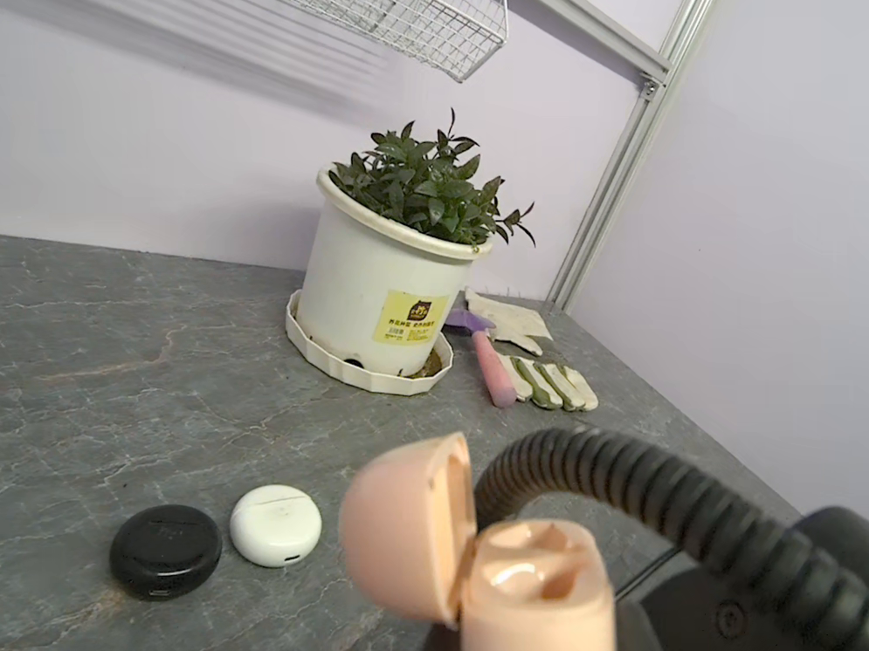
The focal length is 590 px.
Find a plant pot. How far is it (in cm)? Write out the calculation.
Location: (382, 276)
Edges: (337, 356), (399, 222)
Size in the image = sqrt((399 - 337)^2 + (356 - 222)^2) = 148 px
Real size: about 13.2 cm
Distance from the camera = focal length * real size / size in the image = 590 * 13.2 / 148 = 52.6 cm
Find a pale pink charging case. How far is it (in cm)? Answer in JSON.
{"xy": [516, 585], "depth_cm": 7.5}
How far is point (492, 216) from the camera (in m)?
0.58
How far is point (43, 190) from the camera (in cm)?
53.3
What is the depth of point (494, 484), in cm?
10.0
